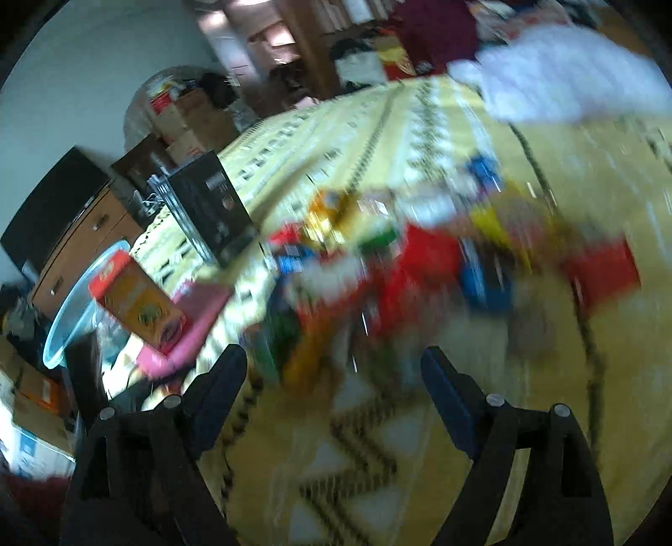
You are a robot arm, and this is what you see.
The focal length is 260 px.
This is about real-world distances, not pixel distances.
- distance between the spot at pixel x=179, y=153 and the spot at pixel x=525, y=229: 203.8 centimeters.
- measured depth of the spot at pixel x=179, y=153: 147.2 centimeters.
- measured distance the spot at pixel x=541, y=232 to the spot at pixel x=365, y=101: 88.9 centimeters.
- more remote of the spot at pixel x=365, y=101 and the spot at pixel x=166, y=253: The spot at pixel x=365, y=101.
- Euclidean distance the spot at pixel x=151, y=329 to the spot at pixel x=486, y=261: 40.3 centimeters.
